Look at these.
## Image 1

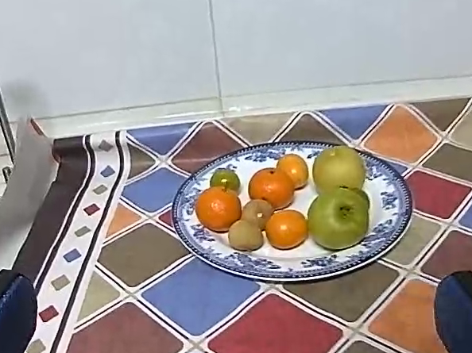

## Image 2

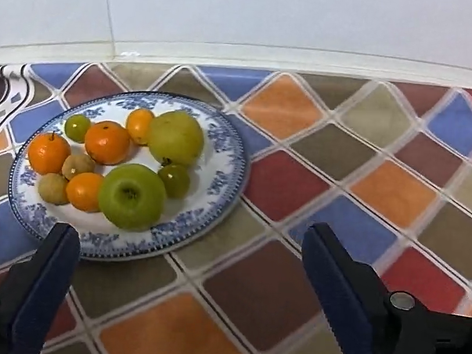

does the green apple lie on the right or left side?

left

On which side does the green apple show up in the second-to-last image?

right

